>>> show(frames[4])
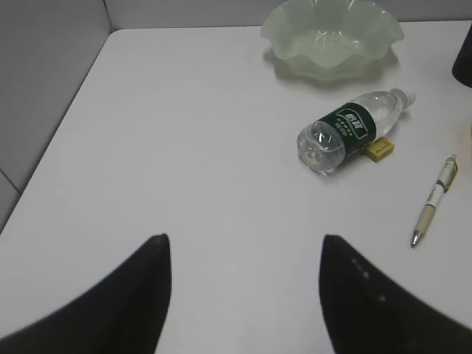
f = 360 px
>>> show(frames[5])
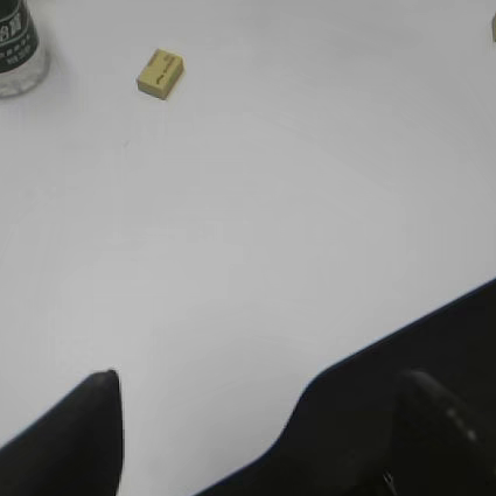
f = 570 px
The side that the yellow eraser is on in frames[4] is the right.
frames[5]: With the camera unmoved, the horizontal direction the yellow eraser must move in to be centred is right.
